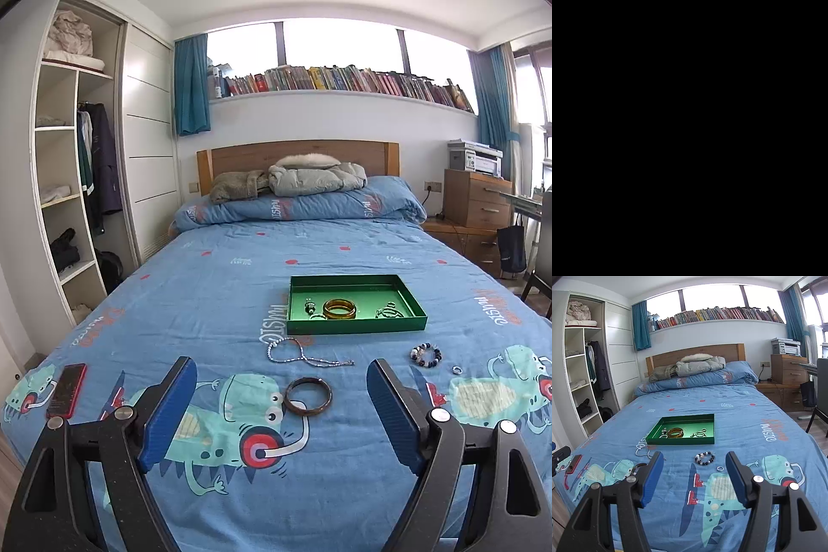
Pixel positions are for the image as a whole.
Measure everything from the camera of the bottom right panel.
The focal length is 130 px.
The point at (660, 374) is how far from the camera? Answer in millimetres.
1576 millimetres.
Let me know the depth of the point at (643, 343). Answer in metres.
1.847 metres.
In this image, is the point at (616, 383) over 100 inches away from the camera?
No.
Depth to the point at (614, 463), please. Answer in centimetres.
47.4 centimetres.
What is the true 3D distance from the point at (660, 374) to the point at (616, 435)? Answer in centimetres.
108.2 centimetres.
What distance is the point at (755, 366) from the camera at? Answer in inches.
70.3 inches.
